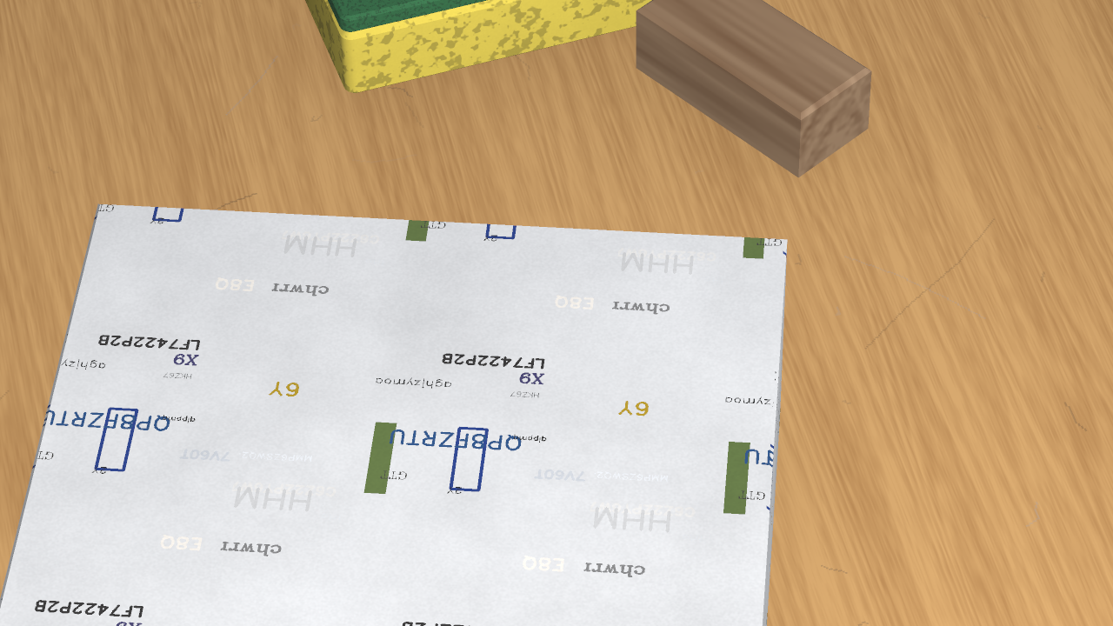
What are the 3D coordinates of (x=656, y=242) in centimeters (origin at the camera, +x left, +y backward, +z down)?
(-2.5, -91.8, -1.7)

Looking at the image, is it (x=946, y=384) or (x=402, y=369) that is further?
(x=946, y=384)

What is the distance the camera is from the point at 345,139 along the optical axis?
1.04 meters

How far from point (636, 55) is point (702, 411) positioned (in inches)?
7.92

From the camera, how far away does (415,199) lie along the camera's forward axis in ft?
3.36

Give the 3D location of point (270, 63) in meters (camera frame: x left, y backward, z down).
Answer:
(0.081, -1.064, -0.071)

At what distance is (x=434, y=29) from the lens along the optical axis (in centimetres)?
104.5

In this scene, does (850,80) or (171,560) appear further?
(850,80)

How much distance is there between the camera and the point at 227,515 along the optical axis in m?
0.86

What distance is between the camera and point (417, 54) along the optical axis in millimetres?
1050

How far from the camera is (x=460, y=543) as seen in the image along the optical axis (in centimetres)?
85.1

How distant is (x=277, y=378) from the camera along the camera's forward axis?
0.89 metres

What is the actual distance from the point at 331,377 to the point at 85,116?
193 mm

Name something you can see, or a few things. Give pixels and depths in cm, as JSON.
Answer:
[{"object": "block", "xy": [756, 76], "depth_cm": 102.2}]

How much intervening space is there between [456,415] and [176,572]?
0.256ft

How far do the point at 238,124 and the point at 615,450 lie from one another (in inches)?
8.69

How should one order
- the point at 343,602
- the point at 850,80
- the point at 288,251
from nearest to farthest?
the point at 343,602 < the point at 288,251 < the point at 850,80

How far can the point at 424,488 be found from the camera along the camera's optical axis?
2.831ft
